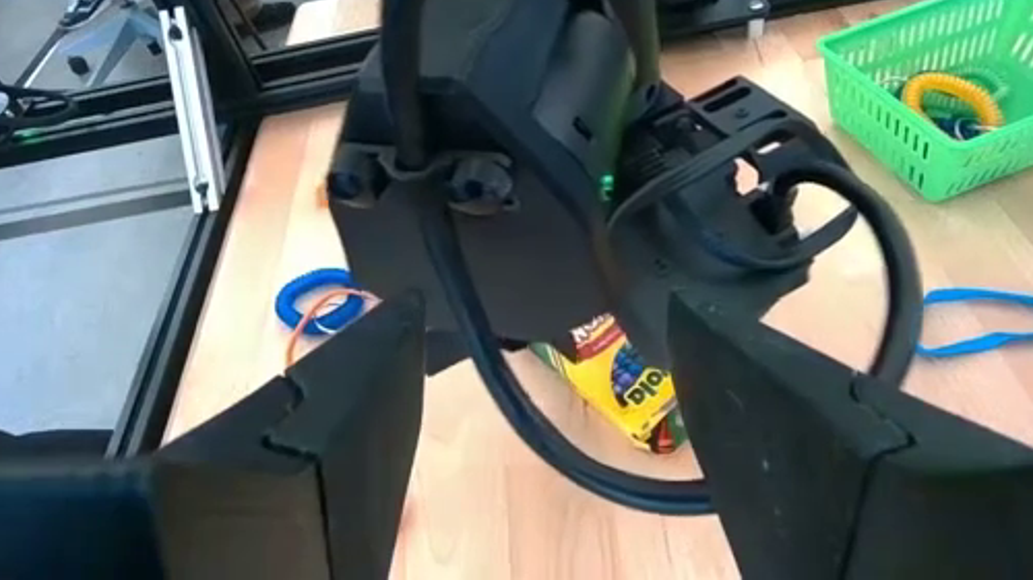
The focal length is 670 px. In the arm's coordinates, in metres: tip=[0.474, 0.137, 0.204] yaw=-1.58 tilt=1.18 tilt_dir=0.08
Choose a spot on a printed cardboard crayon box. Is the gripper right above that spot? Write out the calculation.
Printed cardboard crayon box: at (624, 387)
Going straight down, the gripper lands: below the image
Error right in the image: about 0.009 m
Error up in the image: about 0.097 m
Image right, in the arm's axes = (cos(yaw), sin(yaw)) = (cos(-1.58), sin(-1.58)) = (-0.009, -1.000)
Image up, in the arm's axes = (-sin(yaw), cos(yaw)) = (1.000, -0.009)
Move = error right * image right + error up * image up = 0.009 * (-0.009, -1.000) + 0.097 * (1.000, -0.009) = (0.097, -0.010) m
New position = tip + move = (0.474, 0.137) + (0.097, -0.010) = (0.571, 0.127) m
Length of the move = sqrt(0.097^2 + (-0.010)^2) = 0.098 m
Lined up (within 0.02 m)? 0.098 >= 0.02, so no
